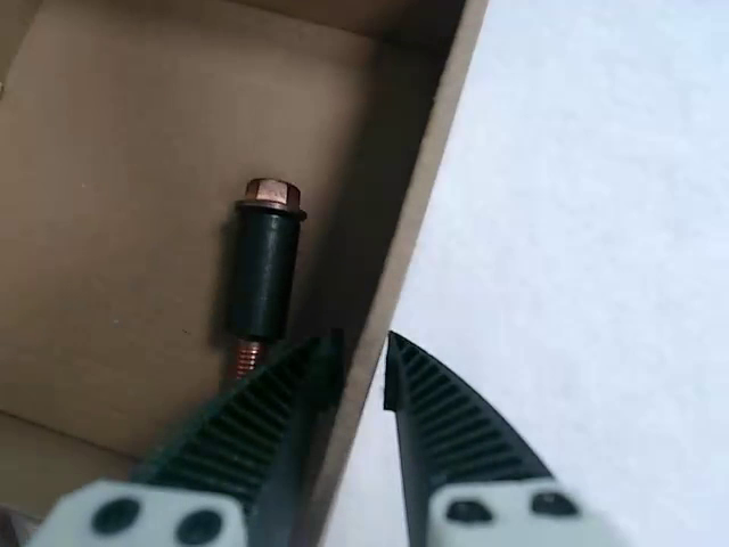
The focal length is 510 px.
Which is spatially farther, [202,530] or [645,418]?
[645,418]

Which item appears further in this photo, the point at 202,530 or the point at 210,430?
the point at 210,430

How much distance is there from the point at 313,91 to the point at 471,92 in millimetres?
52

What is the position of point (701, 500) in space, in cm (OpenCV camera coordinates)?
(9.3, 6.5, 14.5)

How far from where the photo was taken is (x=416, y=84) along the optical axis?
17.2 cm

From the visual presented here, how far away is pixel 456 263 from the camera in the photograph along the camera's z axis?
159 millimetres

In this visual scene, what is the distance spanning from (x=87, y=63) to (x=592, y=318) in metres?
0.188

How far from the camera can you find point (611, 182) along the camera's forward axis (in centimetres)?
16.1

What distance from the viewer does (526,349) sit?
154mm

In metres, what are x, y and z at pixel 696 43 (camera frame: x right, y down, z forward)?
(0.105, -0.075, 0.167)

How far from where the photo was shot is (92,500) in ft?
0.244

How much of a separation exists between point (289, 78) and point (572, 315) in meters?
0.120

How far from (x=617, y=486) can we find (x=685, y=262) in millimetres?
69

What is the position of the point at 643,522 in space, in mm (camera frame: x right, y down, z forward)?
(76, 70, 145)

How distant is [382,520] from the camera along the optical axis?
148 millimetres

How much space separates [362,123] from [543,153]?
59 mm

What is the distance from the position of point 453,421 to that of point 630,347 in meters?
0.081

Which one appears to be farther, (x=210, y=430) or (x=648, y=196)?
(x=648, y=196)

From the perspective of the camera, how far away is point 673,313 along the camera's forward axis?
0.154 m

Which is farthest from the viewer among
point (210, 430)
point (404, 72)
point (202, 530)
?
point (404, 72)

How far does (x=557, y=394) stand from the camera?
0.497 feet

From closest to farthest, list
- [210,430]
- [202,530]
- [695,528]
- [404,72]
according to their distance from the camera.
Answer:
[202,530], [210,430], [695,528], [404,72]

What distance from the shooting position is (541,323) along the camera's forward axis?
15.5 cm
